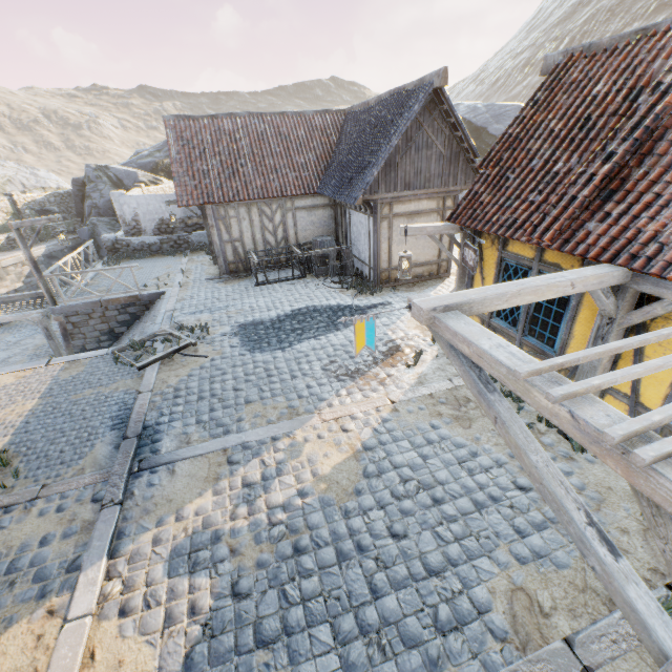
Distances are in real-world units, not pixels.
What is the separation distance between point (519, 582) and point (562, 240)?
4486 mm

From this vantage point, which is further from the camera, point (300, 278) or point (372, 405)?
point (300, 278)

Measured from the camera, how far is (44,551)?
14.5 feet

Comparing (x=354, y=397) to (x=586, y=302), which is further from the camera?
(x=354, y=397)

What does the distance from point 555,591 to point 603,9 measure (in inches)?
4441

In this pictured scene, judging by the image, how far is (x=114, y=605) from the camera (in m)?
3.85

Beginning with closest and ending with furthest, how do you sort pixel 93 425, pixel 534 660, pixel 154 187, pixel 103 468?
1. pixel 534 660
2. pixel 103 468
3. pixel 93 425
4. pixel 154 187

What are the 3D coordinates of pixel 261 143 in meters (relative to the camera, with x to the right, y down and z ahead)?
(-3.08, -8.02, 13.99)

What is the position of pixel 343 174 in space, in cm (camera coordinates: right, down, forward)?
(28, -572, 1191)

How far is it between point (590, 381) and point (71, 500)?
6.75 metres

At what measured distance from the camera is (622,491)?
15.4 ft

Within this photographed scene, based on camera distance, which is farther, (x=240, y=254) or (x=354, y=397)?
(x=240, y=254)

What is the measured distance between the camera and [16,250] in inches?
858

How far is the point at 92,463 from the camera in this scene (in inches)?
226

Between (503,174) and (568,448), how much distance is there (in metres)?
5.09

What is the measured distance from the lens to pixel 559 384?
238cm

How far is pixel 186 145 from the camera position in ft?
43.8

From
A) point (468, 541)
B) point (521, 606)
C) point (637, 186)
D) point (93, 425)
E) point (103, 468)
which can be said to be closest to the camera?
point (521, 606)

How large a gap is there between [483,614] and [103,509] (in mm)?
5116

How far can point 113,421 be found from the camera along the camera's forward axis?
6664 millimetres

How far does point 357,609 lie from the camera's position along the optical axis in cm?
367

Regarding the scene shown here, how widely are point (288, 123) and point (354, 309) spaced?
9.75 metres

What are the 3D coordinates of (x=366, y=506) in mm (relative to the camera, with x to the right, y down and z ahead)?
(435, 2398, 4723)
